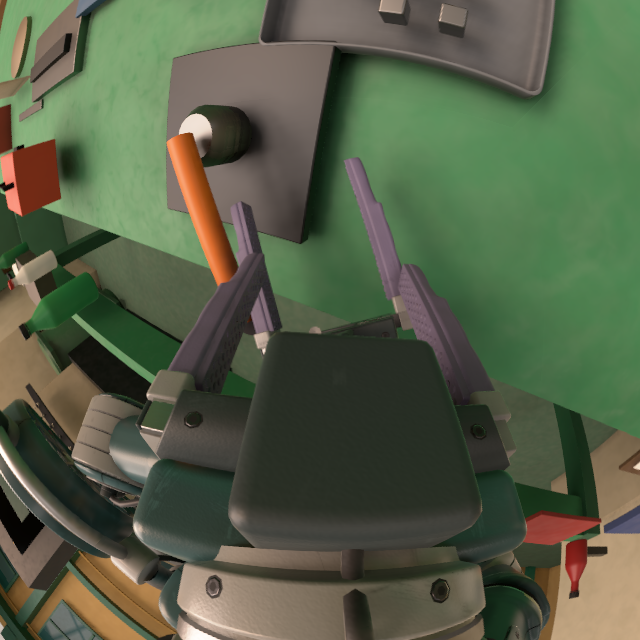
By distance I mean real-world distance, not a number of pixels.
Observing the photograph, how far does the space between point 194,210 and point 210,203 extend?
13 mm

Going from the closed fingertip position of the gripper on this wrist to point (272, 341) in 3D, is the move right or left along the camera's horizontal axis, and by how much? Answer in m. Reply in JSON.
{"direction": "left", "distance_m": 0.016}

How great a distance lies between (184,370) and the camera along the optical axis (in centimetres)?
8.2

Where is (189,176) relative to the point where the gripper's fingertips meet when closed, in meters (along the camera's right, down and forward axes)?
(-0.102, -0.075, 0.007)

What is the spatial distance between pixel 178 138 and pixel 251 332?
0.172 m

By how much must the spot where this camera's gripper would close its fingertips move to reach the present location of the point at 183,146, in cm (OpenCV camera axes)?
(-10.6, -9.6, -0.3)

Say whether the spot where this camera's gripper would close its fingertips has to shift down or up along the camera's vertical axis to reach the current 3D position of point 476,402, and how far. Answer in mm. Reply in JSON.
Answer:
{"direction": "down", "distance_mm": 55}

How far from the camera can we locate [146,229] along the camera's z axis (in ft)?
1.157

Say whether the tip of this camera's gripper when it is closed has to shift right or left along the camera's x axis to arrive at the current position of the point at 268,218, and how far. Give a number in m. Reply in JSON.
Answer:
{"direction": "left", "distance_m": 0.055}

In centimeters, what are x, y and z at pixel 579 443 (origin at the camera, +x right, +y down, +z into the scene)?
(106.9, 50.9, 74.5)

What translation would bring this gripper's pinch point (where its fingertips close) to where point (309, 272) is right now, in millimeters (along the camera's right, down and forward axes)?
(-19, -19, 123)

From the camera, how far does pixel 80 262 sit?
89.32 inches

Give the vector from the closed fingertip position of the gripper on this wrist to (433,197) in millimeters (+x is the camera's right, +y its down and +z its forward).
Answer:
(84, -69, 37)

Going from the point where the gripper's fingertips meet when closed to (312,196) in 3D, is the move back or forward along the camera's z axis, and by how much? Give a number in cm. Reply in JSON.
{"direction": "forward", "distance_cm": 6.1}

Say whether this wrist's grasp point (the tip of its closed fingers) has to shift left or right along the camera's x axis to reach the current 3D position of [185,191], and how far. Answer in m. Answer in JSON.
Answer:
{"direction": "left", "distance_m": 0.107}

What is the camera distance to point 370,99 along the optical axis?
17.6cm

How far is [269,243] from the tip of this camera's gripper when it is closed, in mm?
145

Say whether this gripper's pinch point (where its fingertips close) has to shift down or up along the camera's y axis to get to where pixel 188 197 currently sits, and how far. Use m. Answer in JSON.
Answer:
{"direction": "up", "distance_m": 0.061}

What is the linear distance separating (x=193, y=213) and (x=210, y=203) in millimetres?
15

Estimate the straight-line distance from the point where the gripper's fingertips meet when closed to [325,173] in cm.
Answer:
11.5
